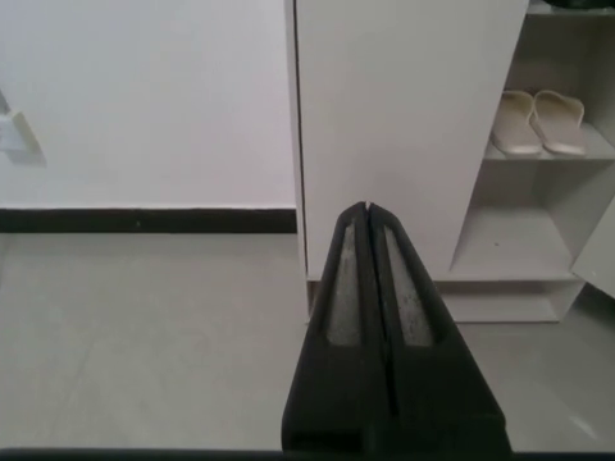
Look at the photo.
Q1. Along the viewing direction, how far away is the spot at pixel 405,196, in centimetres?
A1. 66.7 cm.

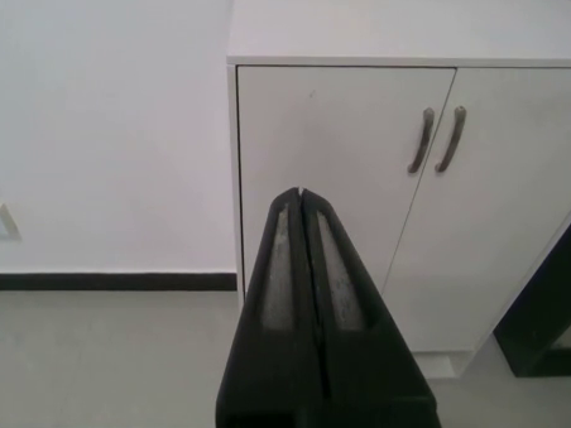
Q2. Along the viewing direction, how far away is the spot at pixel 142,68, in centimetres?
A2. 79.3 cm.

